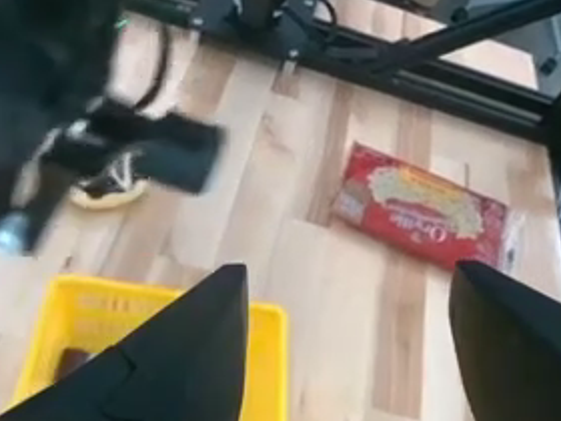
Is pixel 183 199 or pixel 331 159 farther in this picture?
pixel 331 159

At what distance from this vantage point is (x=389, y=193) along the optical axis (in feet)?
1.96

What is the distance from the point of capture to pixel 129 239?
519mm

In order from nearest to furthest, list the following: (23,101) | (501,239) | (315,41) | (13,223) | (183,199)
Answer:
(23,101)
(13,223)
(183,199)
(501,239)
(315,41)

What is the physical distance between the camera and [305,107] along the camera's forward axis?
0.68m

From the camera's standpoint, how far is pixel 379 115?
0.70 m

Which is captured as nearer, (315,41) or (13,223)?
(13,223)

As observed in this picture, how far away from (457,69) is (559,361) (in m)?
0.73

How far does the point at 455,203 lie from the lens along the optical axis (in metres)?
0.61

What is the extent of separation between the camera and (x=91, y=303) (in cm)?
43.4

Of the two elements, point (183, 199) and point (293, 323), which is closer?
point (293, 323)

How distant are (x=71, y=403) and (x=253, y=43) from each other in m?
0.66

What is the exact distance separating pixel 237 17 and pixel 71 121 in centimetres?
46.2

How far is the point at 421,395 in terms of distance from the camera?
1.612 feet

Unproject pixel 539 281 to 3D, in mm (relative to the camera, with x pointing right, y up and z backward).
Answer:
(239, -65, -596)

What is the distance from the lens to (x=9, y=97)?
9.87 inches

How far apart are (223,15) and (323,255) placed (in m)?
0.31

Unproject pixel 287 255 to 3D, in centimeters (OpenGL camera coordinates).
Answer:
(0.6, -3.7, -54.7)

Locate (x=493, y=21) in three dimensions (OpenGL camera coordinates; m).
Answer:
(0.215, 0.191, -0.637)

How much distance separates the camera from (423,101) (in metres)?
0.73

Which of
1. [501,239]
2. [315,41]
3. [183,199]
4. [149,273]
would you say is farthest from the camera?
[315,41]

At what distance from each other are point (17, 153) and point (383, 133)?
0.47 meters

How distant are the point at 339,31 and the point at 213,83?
0.599 ft
